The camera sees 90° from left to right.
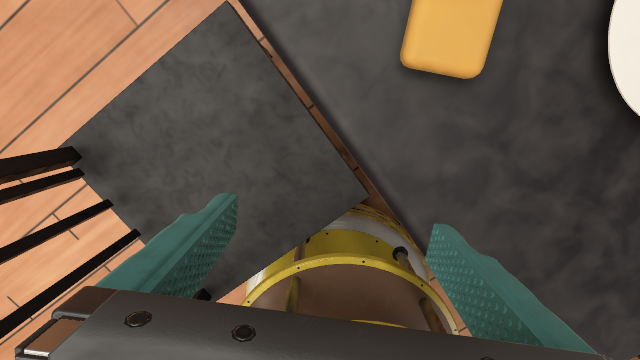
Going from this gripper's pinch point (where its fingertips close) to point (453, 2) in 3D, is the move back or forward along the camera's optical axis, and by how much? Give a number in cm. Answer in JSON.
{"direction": "forward", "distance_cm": 10.3}

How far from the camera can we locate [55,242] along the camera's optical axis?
47.01 inches

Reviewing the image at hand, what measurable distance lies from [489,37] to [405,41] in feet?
0.248

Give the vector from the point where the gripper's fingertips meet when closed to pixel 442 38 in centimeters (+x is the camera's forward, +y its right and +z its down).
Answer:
(11.1, 10.5, -15.8)

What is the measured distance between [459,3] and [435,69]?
0.189 ft

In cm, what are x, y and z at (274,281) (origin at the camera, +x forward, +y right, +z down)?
(72.7, -10.3, 23.0)

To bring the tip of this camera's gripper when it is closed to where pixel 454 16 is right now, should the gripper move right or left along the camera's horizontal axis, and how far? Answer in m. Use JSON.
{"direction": "right", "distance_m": 0.114}

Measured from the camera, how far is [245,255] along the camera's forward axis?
0.702 metres

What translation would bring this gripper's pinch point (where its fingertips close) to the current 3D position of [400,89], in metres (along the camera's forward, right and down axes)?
(0.151, 0.076, -0.122)

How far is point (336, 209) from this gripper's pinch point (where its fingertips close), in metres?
0.492

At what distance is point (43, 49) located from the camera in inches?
40.49

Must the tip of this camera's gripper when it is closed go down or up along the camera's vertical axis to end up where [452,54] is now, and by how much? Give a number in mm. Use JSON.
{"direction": "up", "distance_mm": 144}

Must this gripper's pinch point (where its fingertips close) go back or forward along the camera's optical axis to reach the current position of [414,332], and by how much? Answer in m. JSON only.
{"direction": "back", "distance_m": 0.112}

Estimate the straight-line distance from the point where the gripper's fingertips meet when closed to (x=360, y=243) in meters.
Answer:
0.804

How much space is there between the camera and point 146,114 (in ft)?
2.068

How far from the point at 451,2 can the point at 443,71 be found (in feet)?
0.192

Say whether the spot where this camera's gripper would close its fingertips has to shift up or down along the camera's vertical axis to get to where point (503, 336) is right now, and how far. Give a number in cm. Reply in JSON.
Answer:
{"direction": "down", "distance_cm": 2.5}

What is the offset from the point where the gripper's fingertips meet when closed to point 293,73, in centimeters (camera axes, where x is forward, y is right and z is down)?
(15.9, -3.6, -14.1)

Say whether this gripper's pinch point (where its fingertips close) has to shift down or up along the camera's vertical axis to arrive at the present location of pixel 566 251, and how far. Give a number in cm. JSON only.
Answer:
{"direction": "down", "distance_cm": 5.6}

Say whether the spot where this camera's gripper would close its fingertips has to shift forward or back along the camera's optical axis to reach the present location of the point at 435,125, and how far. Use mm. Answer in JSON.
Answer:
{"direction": "forward", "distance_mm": 160}
